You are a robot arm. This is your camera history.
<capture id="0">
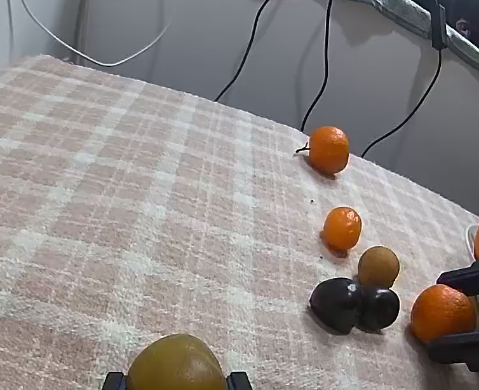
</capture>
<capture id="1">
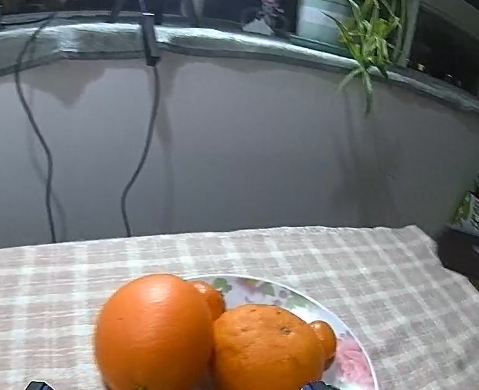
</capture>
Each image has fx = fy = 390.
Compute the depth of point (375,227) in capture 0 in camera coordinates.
10.9 inches
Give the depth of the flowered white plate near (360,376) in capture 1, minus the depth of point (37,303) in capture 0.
4.4 inches
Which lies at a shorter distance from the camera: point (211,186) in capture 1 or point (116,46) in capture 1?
point (116,46) in capture 1
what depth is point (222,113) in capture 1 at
21.5 inches
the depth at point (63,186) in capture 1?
20.0 inches
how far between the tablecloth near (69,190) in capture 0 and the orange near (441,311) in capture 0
7.9 inches
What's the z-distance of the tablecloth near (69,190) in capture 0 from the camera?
7.3 inches
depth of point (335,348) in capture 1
9.8 inches
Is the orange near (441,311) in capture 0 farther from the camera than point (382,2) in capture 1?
no
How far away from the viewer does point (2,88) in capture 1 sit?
16.3 inches
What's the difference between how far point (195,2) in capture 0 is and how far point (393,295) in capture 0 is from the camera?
11.4 inches
